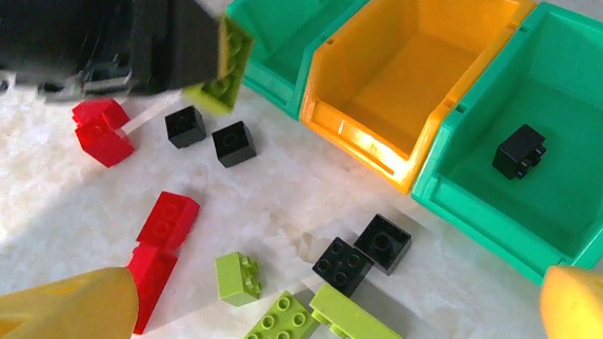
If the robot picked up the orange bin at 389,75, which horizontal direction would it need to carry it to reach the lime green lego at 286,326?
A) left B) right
A
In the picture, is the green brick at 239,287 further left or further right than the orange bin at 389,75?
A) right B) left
B
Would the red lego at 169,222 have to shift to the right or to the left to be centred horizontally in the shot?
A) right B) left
A
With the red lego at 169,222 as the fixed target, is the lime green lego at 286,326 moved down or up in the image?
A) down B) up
B
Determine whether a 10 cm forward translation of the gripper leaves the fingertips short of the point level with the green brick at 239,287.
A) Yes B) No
A
